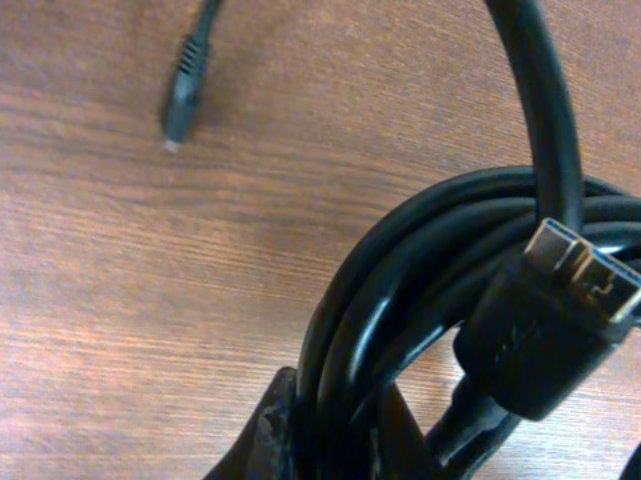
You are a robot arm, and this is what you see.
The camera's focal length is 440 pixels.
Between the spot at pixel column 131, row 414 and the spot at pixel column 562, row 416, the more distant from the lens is the spot at pixel column 562, row 416.
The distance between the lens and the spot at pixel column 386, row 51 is 20.0 centimeters.
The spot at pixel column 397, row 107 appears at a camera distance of 20.5 centimeters.
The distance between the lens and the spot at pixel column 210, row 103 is 18.4 centimeters.
